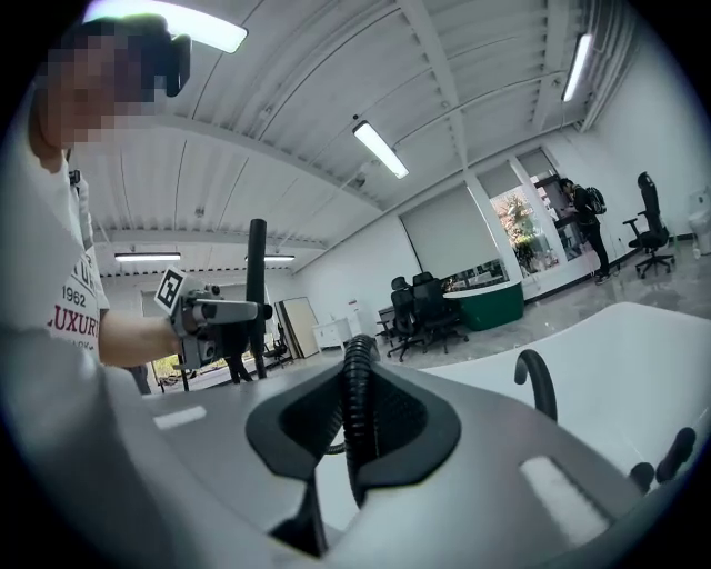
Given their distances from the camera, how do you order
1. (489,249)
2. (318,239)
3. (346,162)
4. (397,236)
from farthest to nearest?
(318,239), (397,236), (489,249), (346,162)

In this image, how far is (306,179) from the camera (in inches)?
85.66

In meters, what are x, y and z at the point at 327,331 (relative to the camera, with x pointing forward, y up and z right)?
(4.395, -1.426, -0.900)

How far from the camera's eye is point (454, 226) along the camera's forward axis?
3.021 metres

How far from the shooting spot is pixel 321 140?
162.2cm

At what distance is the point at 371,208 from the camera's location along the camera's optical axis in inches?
125.48

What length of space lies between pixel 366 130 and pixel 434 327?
97.93 inches

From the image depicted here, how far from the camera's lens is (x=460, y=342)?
209.9 centimetres

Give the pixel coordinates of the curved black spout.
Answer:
(539, 381)

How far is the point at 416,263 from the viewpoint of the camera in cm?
342.7

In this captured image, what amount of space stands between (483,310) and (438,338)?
860 millimetres

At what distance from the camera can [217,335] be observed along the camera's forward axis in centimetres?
21.9

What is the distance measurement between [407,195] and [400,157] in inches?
38.39

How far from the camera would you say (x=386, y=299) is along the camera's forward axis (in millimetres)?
3798

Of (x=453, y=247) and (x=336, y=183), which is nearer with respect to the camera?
(x=336, y=183)

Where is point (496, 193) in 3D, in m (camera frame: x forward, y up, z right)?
(2.432, 1.628, 2.577)

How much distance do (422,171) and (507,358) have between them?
3.304 meters
